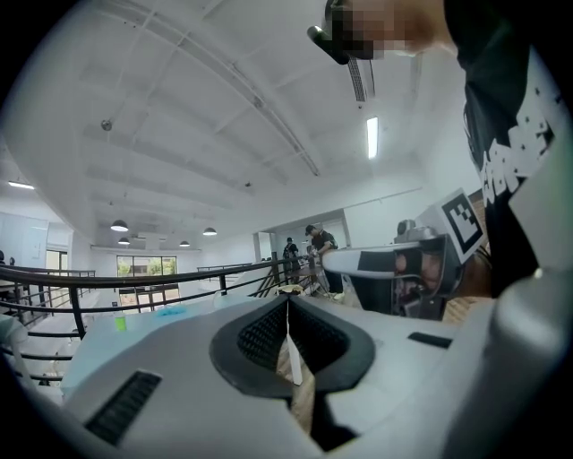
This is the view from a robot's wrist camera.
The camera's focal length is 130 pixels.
Seen from the camera, point (214, 210) lies at a depth of 6.33 metres.
The camera sees point (163, 211) at a depth of 4.74 metres.
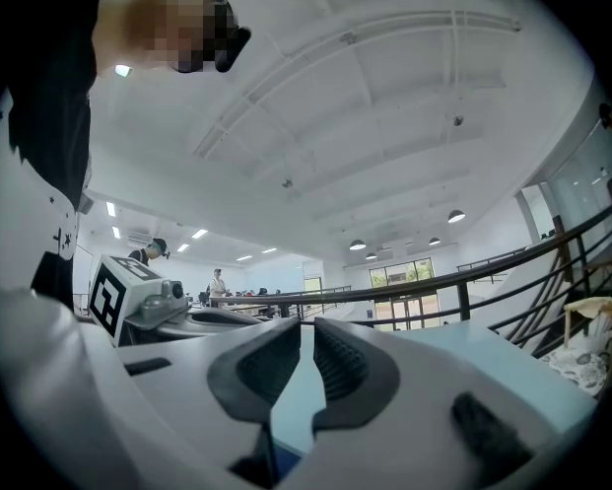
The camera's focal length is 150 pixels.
Seen from the camera, point (305, 340) lies at a depth of 0.85 metres.
The camera sees point (372, 308) at a depth of 8.03 metres.
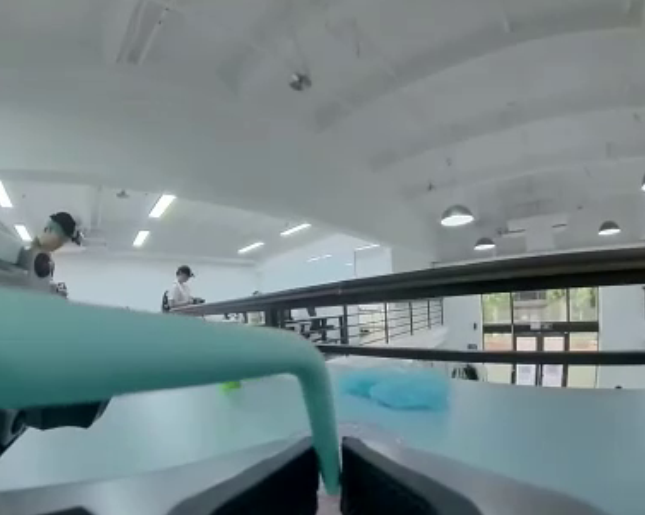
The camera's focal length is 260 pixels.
Seen from the camera, point (375, 151) lies at a depth of 4.90 metres.
The camera sees point (346, 94) at a depth of 3.56 metres.
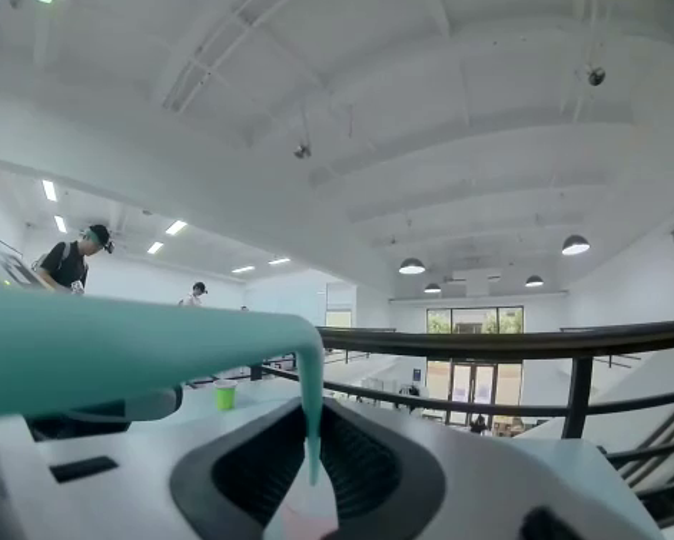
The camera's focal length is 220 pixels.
Seen from the camera, point (428, 202) lies at a depth of 4.57 metres.
The camera sees point (504, 237) at a depth of 5.41 metres.
